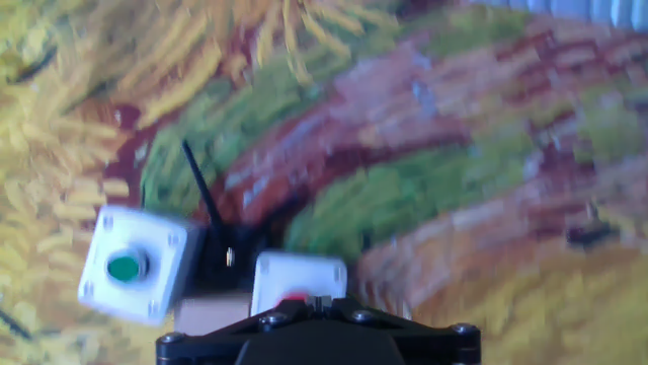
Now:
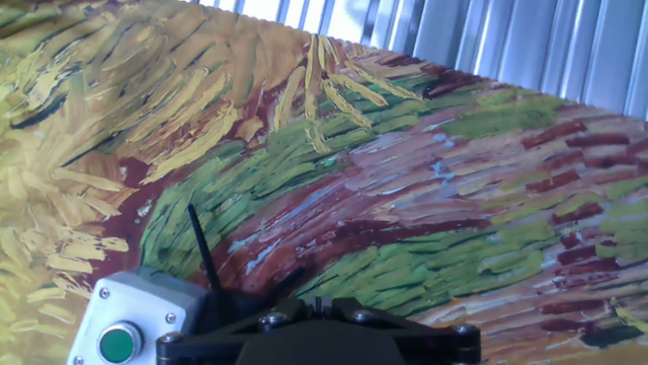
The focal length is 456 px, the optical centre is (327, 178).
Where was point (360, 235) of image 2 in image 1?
[349, 161]
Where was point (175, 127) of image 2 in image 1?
[164, 70]
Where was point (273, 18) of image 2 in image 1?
out of view
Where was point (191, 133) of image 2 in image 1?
[179, 75]
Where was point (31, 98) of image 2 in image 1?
[25, 53]
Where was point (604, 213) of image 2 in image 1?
[580, 119]
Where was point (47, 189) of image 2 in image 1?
[47, 139]
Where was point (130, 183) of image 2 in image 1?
[125, 128]
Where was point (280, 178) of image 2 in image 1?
[268, 112]
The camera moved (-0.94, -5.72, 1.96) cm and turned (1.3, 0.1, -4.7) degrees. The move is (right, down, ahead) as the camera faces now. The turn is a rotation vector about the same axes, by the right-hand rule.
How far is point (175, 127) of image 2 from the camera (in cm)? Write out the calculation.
In image 1: (164, 70)
Lens distortion: small
Without the rotation = (164, 70) rotated by (-1.3, -0.1, 4.7) degrees = (173, 68)
Shift in y = 68 - 127 = -59 px
Pixels from centre = 68 - 178 = -110 px
Depth = (focal length * move down - pixels from centre * move ahead) / shift = (456 * (-5.72) - (-110) * 1.96) / (-59) = (-2608.32 - (-215.6)) / (-59) = -2392.72 / (-59) = 40.6 cm
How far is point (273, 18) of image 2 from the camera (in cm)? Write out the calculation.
In image 1: out of view, so can't triangulate
Depth: about 41.7 cm
